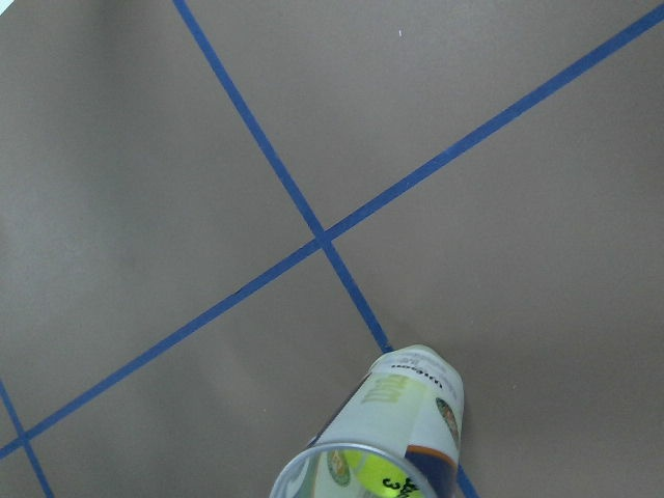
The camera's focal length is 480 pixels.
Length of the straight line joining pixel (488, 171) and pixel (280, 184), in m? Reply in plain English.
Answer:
distance from pixel (488, 171) to pixel (280, 184) is roughly 0.174 m
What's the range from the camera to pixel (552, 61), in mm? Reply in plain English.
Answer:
The camera is separated from pixel (552, 61) by 357 mm.
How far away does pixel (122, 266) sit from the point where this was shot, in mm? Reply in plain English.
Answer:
Pixel (122, 266) lies at roughly 471 mm from the camera.
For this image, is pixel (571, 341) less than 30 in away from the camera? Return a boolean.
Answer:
true
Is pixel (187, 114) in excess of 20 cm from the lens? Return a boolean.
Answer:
true
